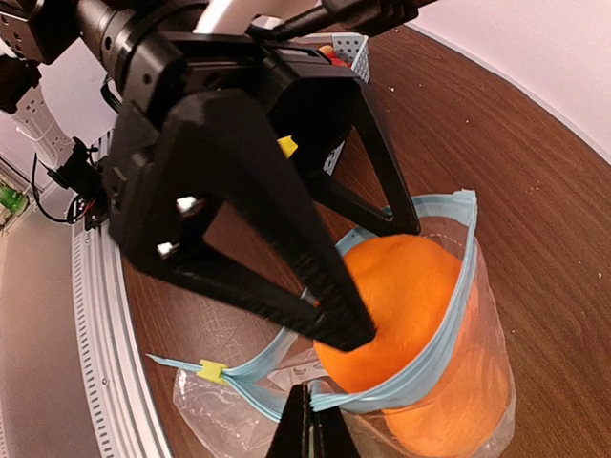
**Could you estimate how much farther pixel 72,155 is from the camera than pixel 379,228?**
12 inches.

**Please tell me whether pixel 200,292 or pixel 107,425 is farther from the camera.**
Pixel 107,425.

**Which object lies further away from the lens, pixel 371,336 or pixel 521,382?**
Pixel 521,382.

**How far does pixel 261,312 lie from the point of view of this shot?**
4 inches.

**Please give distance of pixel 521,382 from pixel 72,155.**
29 inches.

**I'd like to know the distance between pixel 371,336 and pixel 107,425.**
18 inches.

